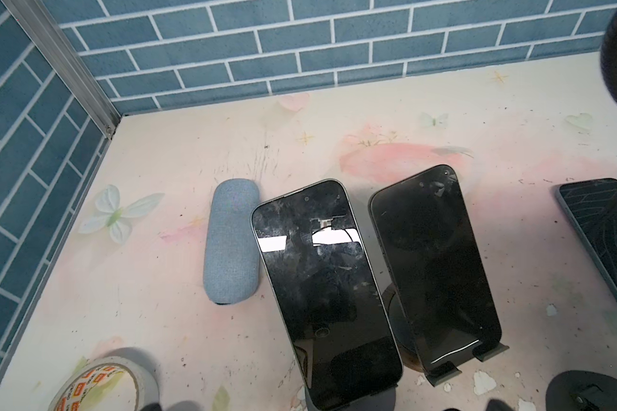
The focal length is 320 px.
1. Left or right: which way does the dark phone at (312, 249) travel to reach the tape roll in this shot?
left
2. Is the dark phone narrow enough to fit between fingers with a 30 millimetres opening? Return a boolean.
false
3. In image coordinates, must the tape roll move up or down to reach the dark phone?
up
